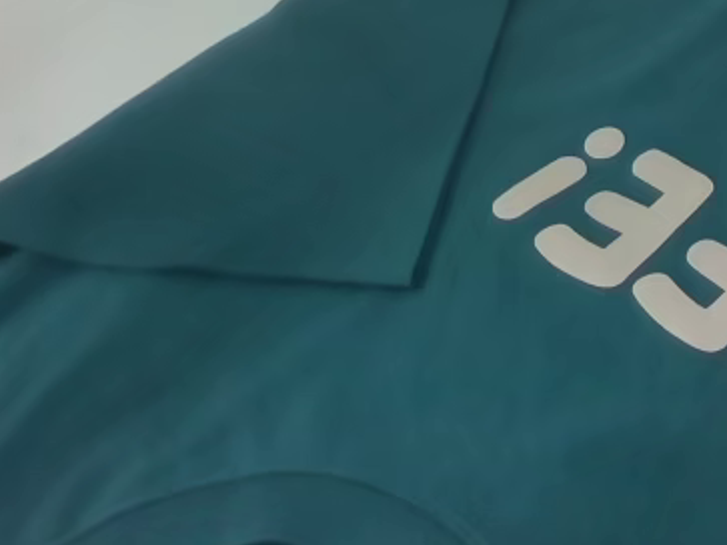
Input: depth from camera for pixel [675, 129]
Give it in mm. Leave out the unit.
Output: 391
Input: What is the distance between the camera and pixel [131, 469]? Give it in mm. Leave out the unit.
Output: 378
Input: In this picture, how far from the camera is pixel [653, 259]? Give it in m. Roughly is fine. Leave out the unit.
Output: 0.36
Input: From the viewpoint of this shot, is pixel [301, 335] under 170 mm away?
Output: No
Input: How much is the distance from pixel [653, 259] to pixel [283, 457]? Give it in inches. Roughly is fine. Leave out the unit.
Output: 5
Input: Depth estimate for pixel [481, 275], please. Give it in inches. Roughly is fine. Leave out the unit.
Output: 15
